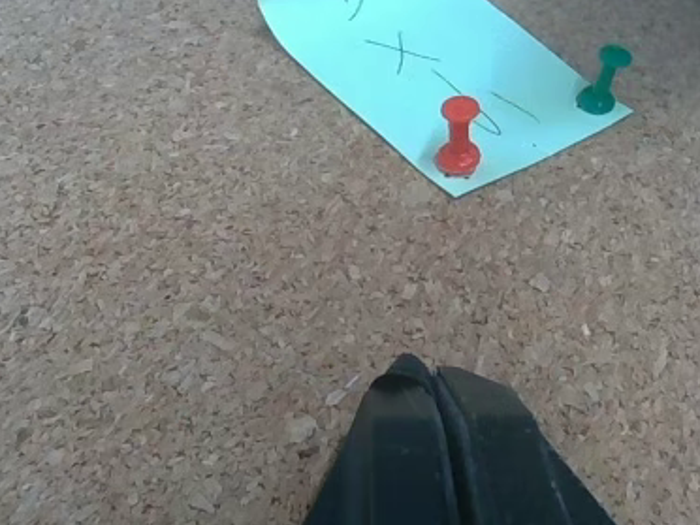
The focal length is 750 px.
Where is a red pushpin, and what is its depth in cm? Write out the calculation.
Location: (460, 132)
Edges: (457, 96), (457, 175)
Span in pixels = 175 - 96 = 79 px
Actual span: about 1.4 cm
Depth = focal length * actual span / span in pixels = 750 * 1.4 / 79 = 13.3 cm
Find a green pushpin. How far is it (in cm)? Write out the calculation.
Location: (604, 81)
Edges: (589, 114), (623, 47)
Span in pixels = sqrt((623 - 589)^2 + (114 - 47)^2) = 75 px
Actual span: about 1.4 cm
Depth = focal length * actual span / span in pixels = 750 * 1.4 / 75 = 14.0 cm
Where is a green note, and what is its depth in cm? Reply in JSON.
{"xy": [428, 47], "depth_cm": 16.6}
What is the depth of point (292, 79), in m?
0.15
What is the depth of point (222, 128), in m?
0.14
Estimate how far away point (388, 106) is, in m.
0.15
